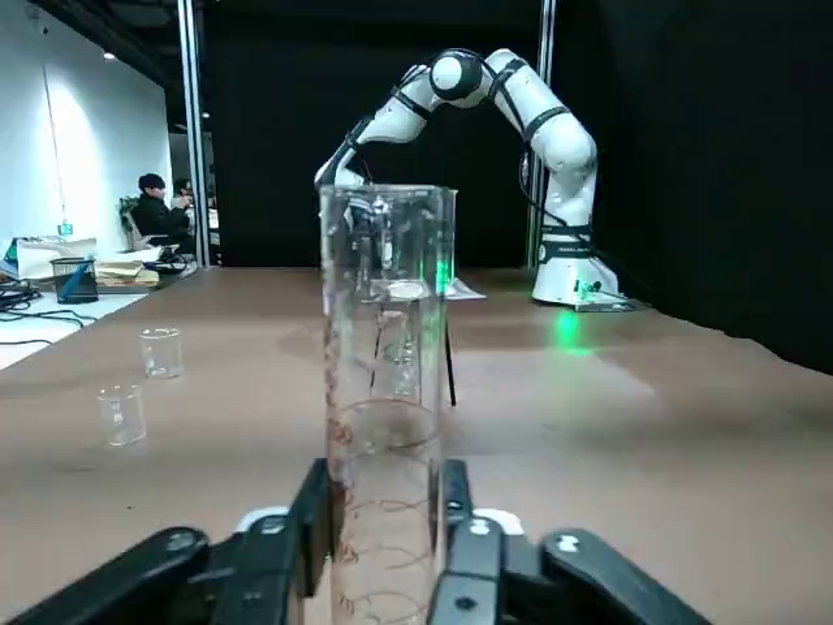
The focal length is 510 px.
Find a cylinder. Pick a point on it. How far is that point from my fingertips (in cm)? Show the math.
Where the fingertips would meet: pixel (392, 483), depth ≈ 15.6 cm
Cylinder: pixel (385, 233), depth ≈ 11.9 cm
Forward = object depth - fingertip depth = 11.9 - 15.6 = -3.7 cm
Right of the fingertips ≈ 0.1 cm
Down from the fingertips ≈ -7.1 cm
Total distance = √(forward² + right² + down²) = √((-3.7)² + 0.1² + (-7.1)²) = 8.0 cm
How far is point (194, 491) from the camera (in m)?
0.413
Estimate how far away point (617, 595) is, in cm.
8.6
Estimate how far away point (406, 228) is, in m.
0.119
